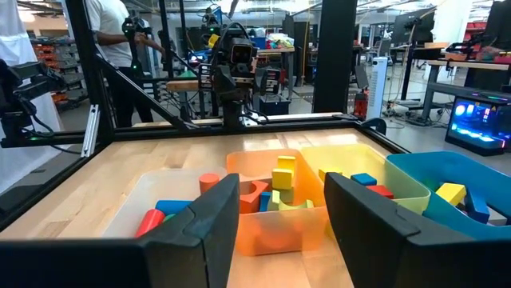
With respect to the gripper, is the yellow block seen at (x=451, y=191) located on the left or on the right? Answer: right
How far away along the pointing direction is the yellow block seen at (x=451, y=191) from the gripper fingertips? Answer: about 0.212 metres
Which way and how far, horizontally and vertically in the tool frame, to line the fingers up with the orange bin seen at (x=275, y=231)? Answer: 0.015 metres to the right / 0.151 metres down
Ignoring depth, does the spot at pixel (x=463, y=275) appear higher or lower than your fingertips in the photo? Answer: lower
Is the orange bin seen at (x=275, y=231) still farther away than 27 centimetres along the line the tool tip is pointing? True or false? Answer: false
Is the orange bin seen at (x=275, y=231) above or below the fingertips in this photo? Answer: below
